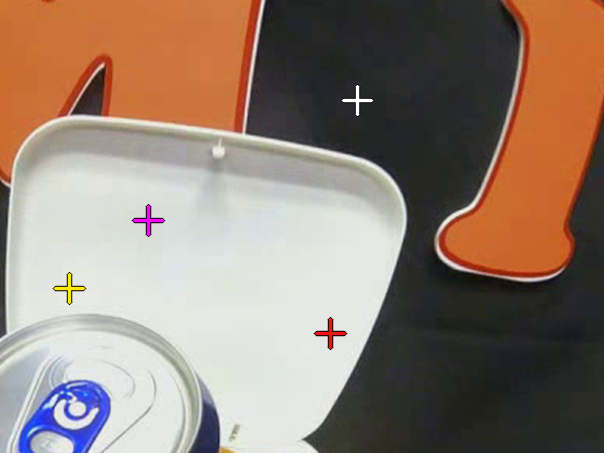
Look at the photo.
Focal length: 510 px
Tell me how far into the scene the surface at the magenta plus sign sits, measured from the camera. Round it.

9 in

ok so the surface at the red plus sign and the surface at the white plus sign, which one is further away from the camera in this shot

the surface at the white plus sign

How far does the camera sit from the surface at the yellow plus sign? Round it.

9 in

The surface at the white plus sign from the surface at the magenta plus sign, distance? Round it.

8 in

